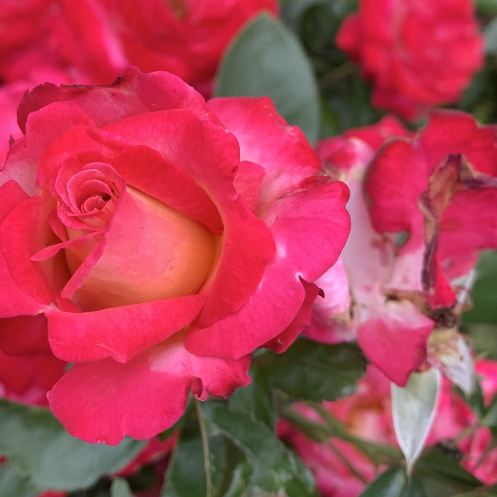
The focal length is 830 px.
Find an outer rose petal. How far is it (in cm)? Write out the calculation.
Location: (139, 391)
Opposite edges: (53, 413), (248, 365)
Span in the image = sqrt((248 - 53)^2 + (413 - 365)^2) = 201 px
Actual span ≈ 4.5 cm
Distance from the camera = focal length * actual span / span in the image = 830 * 4.5 / 201 = 18.6 cm
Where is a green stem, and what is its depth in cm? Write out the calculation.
Location: (340, 434)
Opposite edges: (283, 410), (402, 461)
Span in the image = sqrt((402 - 283)^2 + (461 - 410)^2) = 129 px
Actual span ≈ 4.1 cm
Distance from the camera = focal length * actual span / span in the image = 830 * 4.1 / 129 = 26.4 cm
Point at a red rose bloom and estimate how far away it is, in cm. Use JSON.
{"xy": [150, 246], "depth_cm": 18.8}
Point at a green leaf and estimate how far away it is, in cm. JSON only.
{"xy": [47, 448], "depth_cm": 27.0}
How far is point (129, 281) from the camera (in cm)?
18.9
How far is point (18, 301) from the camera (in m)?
0.183
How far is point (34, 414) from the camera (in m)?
0.274
